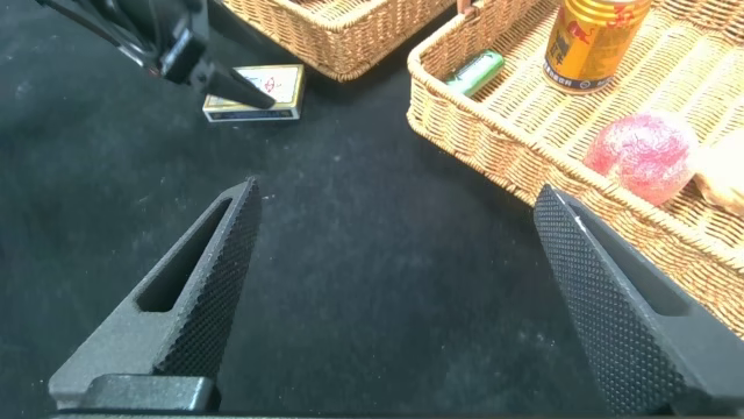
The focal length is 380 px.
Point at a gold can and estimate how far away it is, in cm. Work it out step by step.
Location: (598, 23)
Endpoints: (554, 27), (624, 51)
Size in pixels = √((624 - 554)² + (51 - 27)²) = 74 px
True size ≈ 6.2 cm
Depth = focal length · true size / size in pixels = 380 · 6.2 / 74 = 31.8 cm
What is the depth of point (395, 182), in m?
0.34
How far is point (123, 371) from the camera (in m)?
0.07
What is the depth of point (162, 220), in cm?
33.7
